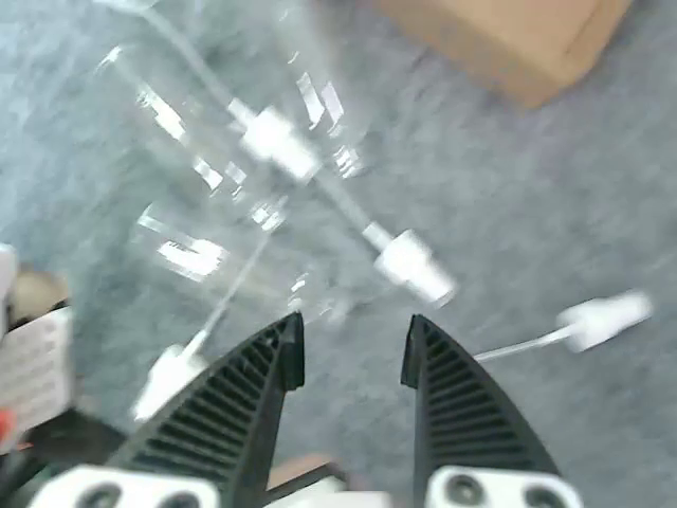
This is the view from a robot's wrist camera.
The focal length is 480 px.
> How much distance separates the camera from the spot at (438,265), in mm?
270 mm
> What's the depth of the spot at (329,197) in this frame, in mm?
271 mm
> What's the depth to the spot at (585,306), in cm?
27.0 cm
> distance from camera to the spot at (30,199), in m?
0.270 m
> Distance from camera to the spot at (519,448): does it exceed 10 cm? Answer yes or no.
no
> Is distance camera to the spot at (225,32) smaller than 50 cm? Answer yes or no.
yes
